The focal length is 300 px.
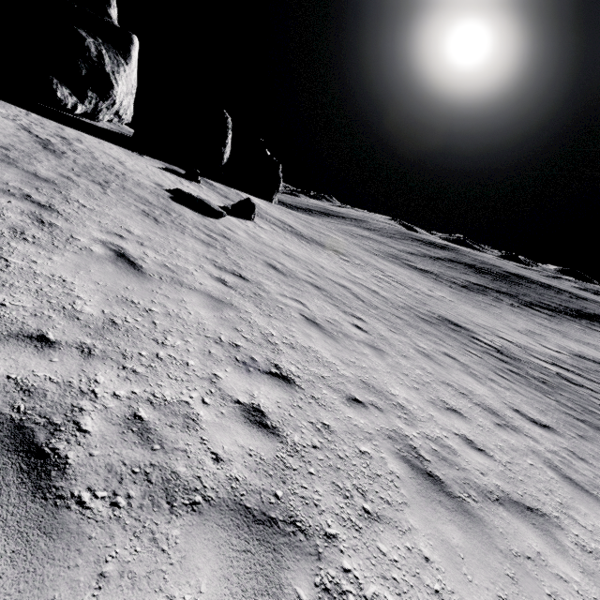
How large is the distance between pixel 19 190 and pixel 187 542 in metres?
7.52

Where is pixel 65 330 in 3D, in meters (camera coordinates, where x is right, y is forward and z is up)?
(-2.54, 3.24, -0.33)

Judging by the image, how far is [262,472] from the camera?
2793mm

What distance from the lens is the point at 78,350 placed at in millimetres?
3082

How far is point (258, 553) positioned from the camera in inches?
85.0

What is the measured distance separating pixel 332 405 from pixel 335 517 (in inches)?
68.3

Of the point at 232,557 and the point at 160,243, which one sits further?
the point at 160,243

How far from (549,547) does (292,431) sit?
3577mm

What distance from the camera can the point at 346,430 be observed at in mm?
4004

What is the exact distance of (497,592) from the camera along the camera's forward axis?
9.24ft

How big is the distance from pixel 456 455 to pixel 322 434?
2550 millimetres

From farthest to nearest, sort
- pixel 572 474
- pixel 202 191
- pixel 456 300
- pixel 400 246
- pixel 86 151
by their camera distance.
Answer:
pixel 400 246 > pixel 456 300 > pixel 202 191 > pixel 86 151 > pixel 572 474

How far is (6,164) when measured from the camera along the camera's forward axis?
7.17 m

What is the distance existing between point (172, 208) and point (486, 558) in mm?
12341

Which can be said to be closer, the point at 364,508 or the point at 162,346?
the point at 364,508

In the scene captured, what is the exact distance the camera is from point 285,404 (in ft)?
12.8

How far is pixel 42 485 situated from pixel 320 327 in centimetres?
581

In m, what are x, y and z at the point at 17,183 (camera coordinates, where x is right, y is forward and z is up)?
(-6.08, 6.45, 2.51)

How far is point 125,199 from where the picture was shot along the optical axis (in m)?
9.38

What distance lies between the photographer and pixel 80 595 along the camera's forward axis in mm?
1582

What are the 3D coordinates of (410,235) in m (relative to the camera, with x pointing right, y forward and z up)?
(26.51, 72.19, 15.45)

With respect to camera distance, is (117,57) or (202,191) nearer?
(117,57)

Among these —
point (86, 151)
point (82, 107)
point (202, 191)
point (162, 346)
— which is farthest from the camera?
point (202, 191)
